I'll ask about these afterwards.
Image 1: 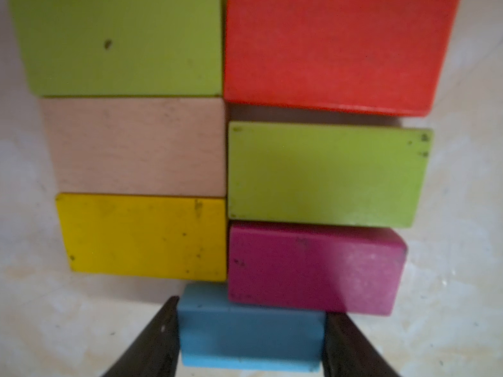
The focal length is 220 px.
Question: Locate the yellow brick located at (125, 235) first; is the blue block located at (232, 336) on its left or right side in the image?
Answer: right

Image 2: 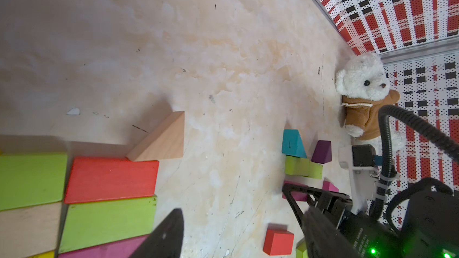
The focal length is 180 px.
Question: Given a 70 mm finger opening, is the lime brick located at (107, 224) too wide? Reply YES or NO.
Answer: NO

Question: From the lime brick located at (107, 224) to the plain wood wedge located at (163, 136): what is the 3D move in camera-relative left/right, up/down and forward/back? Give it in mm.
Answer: 36 mm to the right, then 61 mm up, then 18 mm forward

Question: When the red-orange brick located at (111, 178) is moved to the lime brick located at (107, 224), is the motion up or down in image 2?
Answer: down

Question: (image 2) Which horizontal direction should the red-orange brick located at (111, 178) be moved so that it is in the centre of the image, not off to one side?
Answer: right

